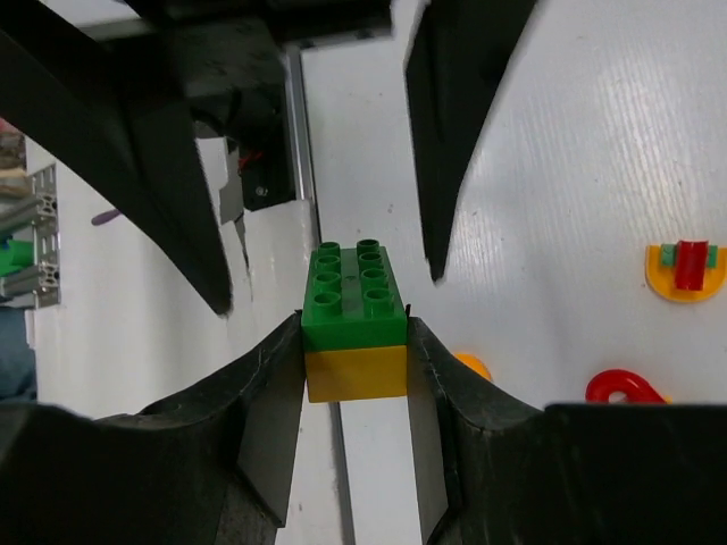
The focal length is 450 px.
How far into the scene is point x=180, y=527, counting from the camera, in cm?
5.9
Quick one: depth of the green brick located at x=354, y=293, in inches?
5.7
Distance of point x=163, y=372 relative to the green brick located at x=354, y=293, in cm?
54.0
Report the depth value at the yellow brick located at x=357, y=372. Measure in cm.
13.6
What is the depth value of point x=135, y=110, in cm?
11.4
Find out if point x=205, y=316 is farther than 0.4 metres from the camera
yep
